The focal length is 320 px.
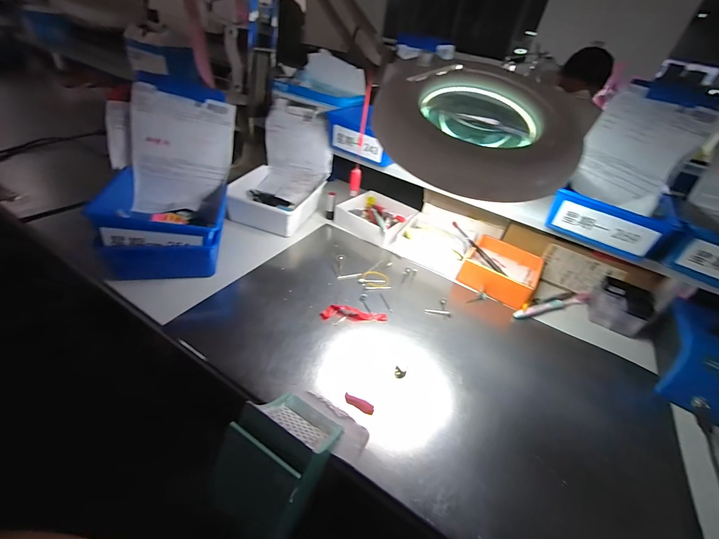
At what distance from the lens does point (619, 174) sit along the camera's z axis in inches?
20.37

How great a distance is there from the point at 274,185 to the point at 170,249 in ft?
1.00

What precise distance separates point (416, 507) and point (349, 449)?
3.09 inches

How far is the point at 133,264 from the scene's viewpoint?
1.495ft

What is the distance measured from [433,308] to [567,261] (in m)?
0.28

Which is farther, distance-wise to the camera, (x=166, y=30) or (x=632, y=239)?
(x=166, y=30)

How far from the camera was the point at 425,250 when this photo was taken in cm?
60.1

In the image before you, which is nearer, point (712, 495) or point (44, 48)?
point (712, 495)

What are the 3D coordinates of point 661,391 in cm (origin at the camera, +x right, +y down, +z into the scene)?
(41.1, 16.6, 43.1)

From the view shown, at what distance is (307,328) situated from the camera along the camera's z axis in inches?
17.40

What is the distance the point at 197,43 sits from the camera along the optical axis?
0.70 m

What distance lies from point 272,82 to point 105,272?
1.752 feet

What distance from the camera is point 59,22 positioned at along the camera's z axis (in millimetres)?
1190

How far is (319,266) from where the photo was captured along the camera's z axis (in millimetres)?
562

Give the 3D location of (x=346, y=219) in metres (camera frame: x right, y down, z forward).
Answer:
(-0.027, -0.103, 0.660)

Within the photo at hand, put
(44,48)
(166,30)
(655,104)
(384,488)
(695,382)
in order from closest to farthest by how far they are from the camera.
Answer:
(384,488) → (695,382) → (655,104) → (166,30) → (44,48)

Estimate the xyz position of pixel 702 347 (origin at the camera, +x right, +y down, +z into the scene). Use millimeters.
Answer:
(462, 105, 426)

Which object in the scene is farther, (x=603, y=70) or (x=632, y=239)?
(x=603, y=70)

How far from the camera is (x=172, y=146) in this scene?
1.716 ft

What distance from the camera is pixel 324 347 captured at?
0.42 m

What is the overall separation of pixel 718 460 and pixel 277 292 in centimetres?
57.8

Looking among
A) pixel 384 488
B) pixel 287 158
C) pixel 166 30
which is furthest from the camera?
pixel 166 30

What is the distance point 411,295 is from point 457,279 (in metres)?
0.11
